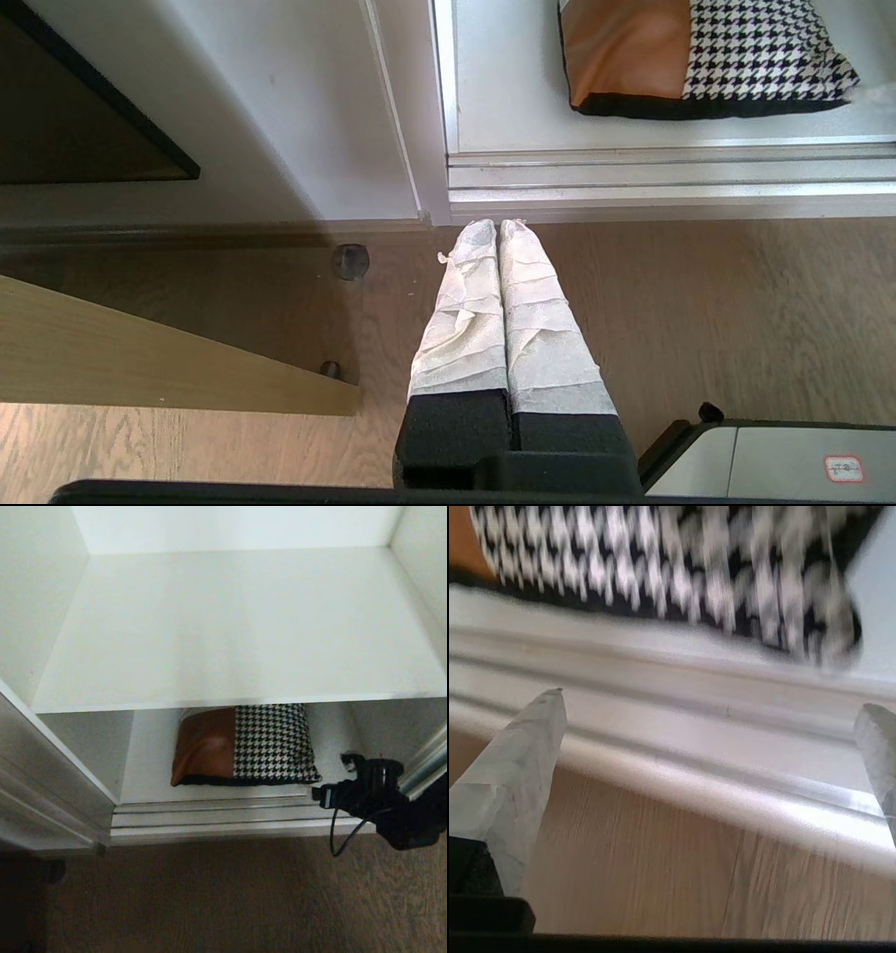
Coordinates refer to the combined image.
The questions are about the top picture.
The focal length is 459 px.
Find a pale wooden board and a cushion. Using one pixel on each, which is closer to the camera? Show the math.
Pale wooden board: pixel (140, 364), depth ≈ 23.6 cm
Cushion: pixel (700, 55), depth ≈ 66.5 cm
Compare the depths: 23.6 < 66.5
Closer to the camera: pale wooden board
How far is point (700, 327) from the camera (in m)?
0.72
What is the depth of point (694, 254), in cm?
76.4
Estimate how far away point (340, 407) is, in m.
0.60
